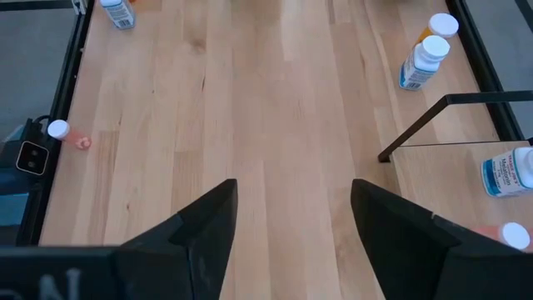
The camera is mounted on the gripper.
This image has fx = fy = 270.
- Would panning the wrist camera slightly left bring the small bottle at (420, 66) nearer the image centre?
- No
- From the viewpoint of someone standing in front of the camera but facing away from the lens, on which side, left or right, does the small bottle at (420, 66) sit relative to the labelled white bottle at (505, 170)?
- Left
